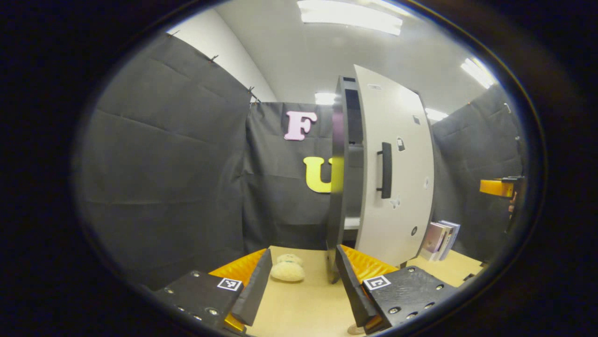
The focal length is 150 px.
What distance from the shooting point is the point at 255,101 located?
4.942 ft

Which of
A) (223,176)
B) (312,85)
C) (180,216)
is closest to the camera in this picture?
(180,216)

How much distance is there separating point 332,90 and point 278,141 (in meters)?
2.449

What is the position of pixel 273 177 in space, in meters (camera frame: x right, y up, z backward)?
(-0.204, -0.060, -1.196)

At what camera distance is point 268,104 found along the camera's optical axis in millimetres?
1443

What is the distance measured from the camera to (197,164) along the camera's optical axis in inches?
30.48

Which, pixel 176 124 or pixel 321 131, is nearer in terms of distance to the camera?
pixel 176 124

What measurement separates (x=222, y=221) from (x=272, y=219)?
387mm

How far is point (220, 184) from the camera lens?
0.952 metres

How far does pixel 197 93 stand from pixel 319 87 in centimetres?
280.9

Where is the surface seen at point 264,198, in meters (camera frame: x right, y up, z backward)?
(-0.272, -0.247, -1.137)

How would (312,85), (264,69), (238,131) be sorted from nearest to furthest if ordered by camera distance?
(238,131) → (264,69) → (312,85)

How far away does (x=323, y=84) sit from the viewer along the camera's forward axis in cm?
265.9

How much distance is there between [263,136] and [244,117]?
1.001ft

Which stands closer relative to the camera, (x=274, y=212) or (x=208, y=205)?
(x=208, y=205)

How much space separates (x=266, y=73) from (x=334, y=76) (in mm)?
1420

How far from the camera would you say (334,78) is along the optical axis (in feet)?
7.814

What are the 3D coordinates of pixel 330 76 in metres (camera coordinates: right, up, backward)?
(0.620, 2.107, -2.356)

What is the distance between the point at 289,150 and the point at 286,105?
0.623 m

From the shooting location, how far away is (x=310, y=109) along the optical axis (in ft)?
4.806

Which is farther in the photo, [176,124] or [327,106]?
[327,106]

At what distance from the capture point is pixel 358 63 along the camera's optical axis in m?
1.745

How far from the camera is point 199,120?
2.539 ft
